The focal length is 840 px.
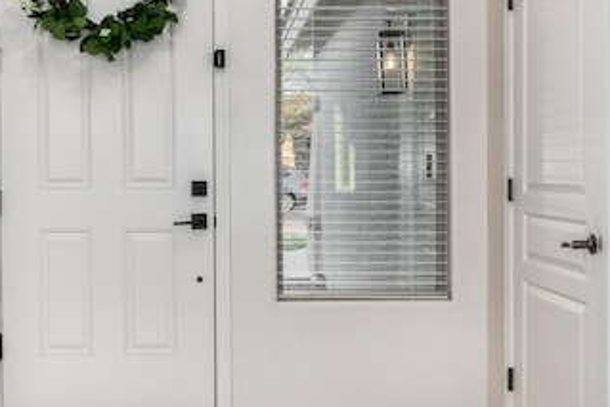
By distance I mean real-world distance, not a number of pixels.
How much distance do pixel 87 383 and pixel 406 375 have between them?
4.58 feet

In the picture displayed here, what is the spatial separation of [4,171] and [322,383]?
1.67 m

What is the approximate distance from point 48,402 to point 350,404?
4.33ft

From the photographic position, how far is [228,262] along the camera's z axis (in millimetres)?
3691

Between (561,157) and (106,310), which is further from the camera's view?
(106,310)

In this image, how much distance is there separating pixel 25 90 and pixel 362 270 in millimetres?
1678

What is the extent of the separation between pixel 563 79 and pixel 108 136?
1865mm

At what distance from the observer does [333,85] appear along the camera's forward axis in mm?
3730

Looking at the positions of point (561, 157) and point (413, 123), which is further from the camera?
point (413, 123)

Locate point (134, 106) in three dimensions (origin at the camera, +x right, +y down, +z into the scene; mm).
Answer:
(-745, -426, 3628)

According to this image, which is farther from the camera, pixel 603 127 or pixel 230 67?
pixel 230 67

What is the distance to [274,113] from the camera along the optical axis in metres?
3.69

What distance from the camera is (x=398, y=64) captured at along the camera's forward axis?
3.75 m

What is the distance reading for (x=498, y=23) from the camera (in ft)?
11.8

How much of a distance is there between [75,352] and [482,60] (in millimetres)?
2197

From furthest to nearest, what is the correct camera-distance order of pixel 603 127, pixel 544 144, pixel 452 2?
pixel 452 2, pixel 544 144, pixel 603 127

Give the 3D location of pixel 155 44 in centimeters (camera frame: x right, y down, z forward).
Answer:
(-65, -70, 363)

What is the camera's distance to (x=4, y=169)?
11.8ft

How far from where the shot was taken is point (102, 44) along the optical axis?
347 centimetres

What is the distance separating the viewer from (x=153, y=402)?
3.69 meters

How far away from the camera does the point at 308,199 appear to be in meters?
3.75

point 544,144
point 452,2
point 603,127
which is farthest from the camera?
point 452,2

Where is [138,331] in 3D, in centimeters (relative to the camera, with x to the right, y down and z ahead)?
(-73, 56, 367)
